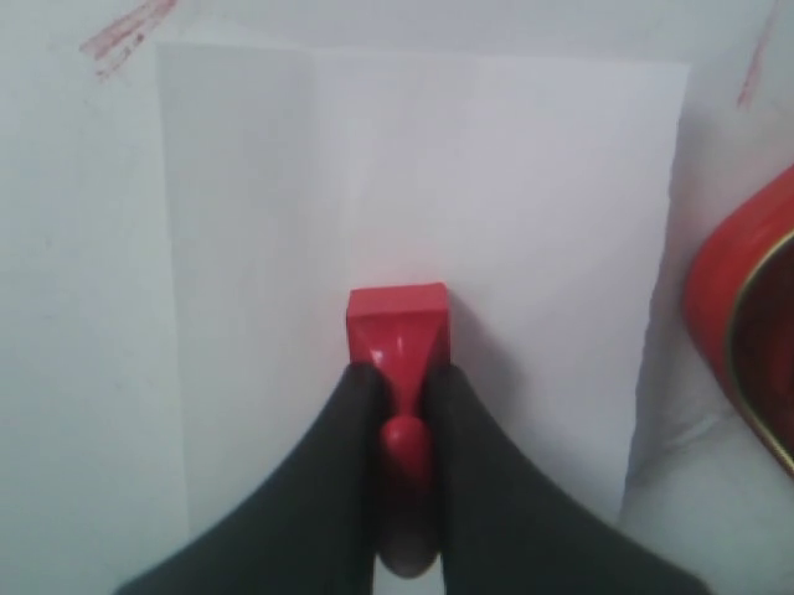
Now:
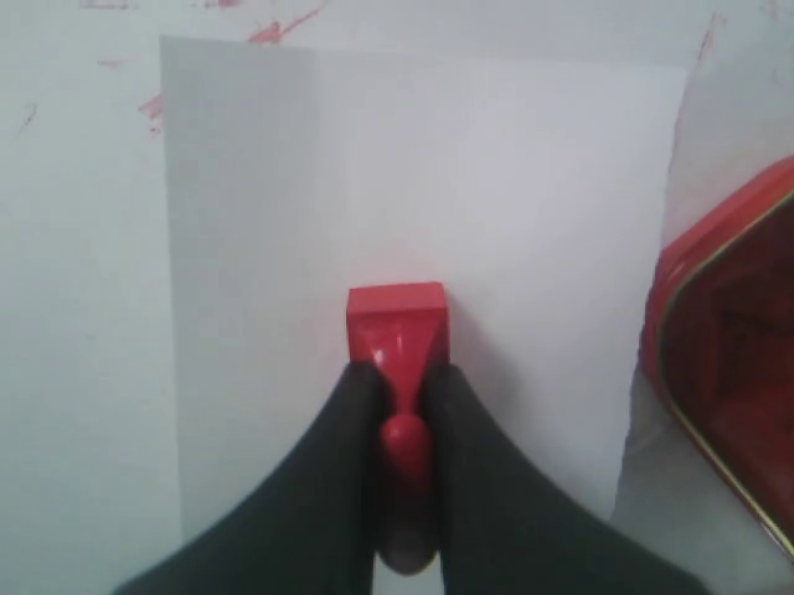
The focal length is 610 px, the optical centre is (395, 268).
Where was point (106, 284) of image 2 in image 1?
[39, 225]
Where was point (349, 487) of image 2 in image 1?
on the gripper
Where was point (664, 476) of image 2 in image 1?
[771, 465]
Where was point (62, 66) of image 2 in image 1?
out of view
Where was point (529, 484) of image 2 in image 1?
on the gripper
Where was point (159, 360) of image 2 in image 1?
[119, 322]
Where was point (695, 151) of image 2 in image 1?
out of view
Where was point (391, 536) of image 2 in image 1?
on the gripper
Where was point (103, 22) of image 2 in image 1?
out of view
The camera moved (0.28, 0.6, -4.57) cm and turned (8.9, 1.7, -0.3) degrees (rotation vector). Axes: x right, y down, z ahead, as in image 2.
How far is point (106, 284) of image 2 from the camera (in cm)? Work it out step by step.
Same point in image 1: (39, 225)
Lens distortion: small
Corrected for the turn = (39, 225) rotated by (-8.9, -1.7, 0.3) degrees = (14, 318)
Shift in x = 14 − 106 = -92 px
Pixels from centre = 14 − 395 = -381 px
Depth = (focal length × move right − pixels from centre × move ahead) ÷ shift = (610 × 0.28 − (-381) × (-4.57)) ÷ (-92) = (170.8 − 1741.17) ÷ (-92) = -1570.37 ÷ (-92) = 17.1 cm
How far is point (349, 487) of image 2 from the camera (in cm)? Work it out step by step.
Same point in image 1: it moves with the camera, so can't triangulate
Depth ≈ 7.8 cm
